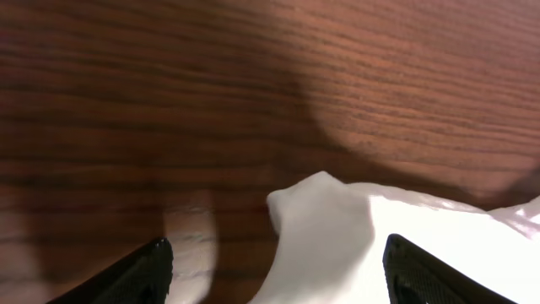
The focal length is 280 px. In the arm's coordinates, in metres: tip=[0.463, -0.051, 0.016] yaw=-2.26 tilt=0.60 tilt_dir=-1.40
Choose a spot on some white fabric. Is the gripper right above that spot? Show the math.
White fabric: pixel (336, 219)
Spot straight below the gripper: (245, 228)
Offset right in the picture ≈ 0.042 m
Offset up in the picture ≈ 0.002 m
Picture right, in the arm's axes = (cos(yaw), sin(yaw)) = (cos(-2.26), sin(-2.26)) = (-0.636, -0.772)
Picture up, in the arm's axes = (-sin(yaw), cos(yaw)) = (0.772, -0.636)
Move = offset right × picture right + offset up × picture up = 0.042 × (-0.636, -0.772) + 0.002 × (0.772, -0.636) = (-0.025, -0.034) m
New position = tip + move = (0.463, -0.051) + (-0.025, -0.034) = (0.438, -0.085) m
Length of the move = √((-0.025)² + (-0.034)²) = 0.042 m
Lined up (within 0.02 m)? 0.042 ≥ 0.02, so no
